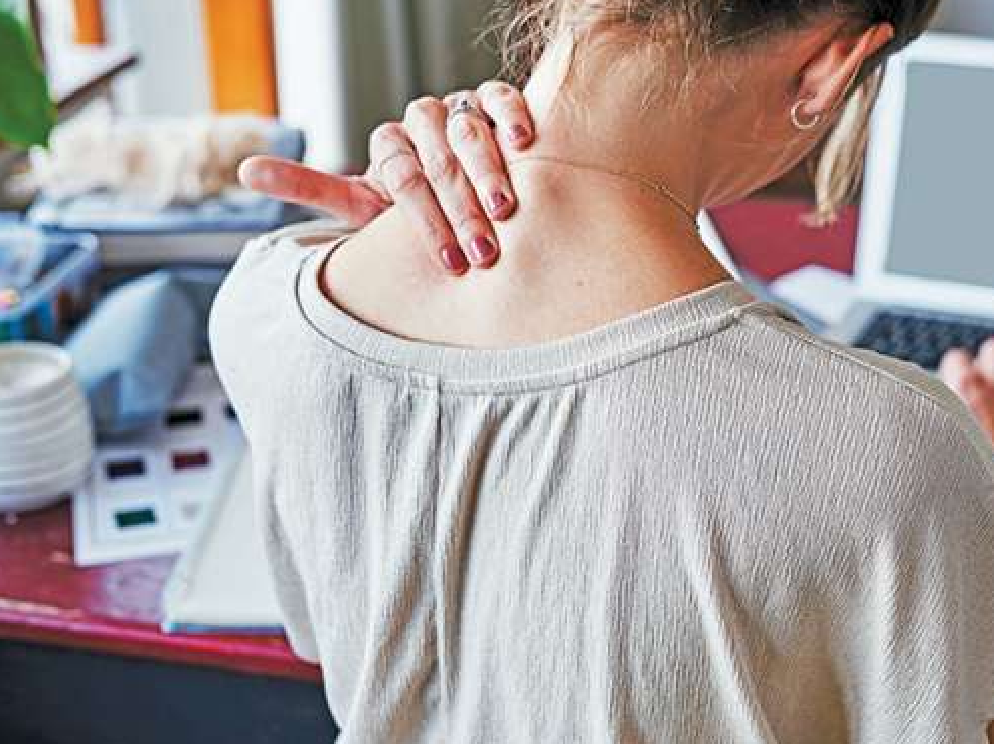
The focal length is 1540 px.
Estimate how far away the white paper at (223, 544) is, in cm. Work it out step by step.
Edge pixels: (242, 453), (242, 633)
Physical span ≈ 13.1 cm
Span in the image = 633 − 453 = 180 px
Depth = focal length × physical span / span in the image = 1540 × 13.1 / 180 = 112.1 cm
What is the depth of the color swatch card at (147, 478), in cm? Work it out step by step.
Edge pixels: (208, 364), (105, 565)
Physical span ≈ 18.6 cm
Span in the image = √((208 − 105)² + (565 − 364)²) = 226 px
Depth = focal length × physical span / span in the image = 1540 × 18.6 / 226 = 126.7 cm
